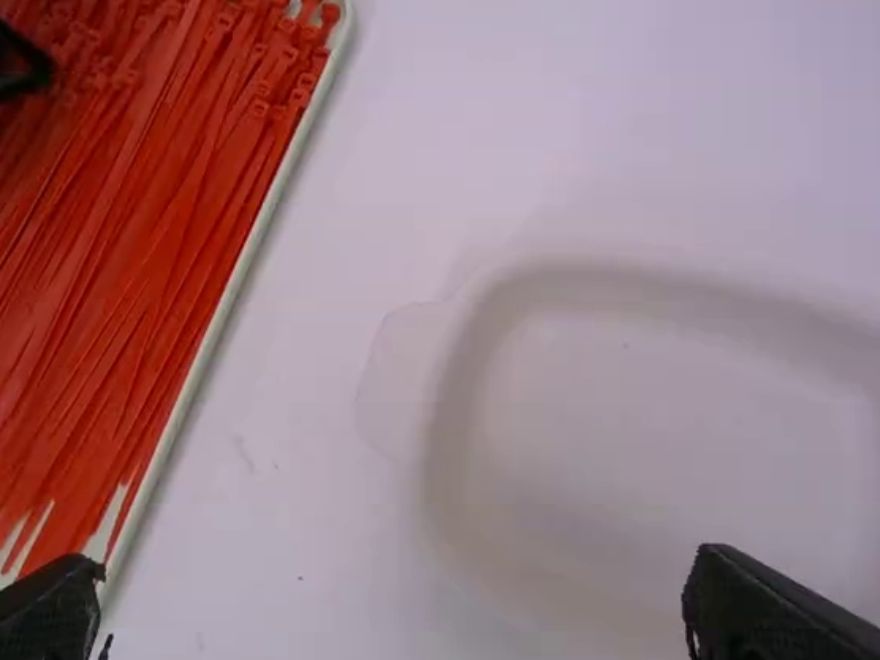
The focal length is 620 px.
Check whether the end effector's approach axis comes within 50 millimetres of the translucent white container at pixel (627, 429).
no
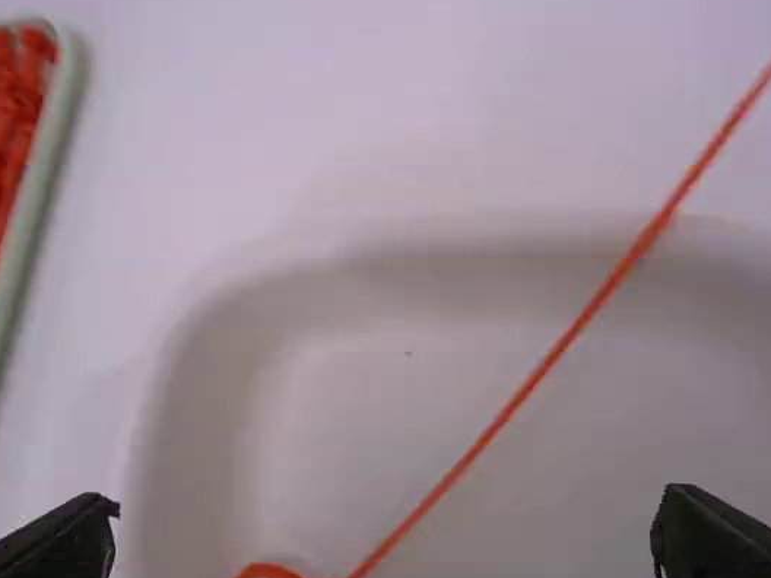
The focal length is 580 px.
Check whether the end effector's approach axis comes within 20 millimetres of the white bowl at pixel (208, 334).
no
